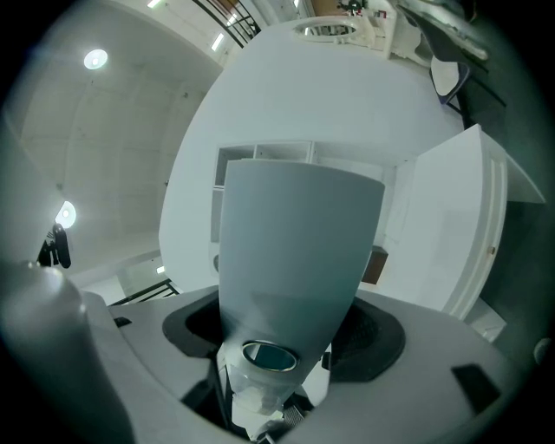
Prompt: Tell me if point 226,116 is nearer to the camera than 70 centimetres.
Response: nope

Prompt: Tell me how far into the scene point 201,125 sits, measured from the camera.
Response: 113.5 centimetres

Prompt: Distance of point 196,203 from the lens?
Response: 127.1 centimetres

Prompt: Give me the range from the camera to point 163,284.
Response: 185.2 centimetres

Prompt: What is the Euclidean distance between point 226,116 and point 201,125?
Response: 43.7 centimetres

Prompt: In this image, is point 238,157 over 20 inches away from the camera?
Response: yep

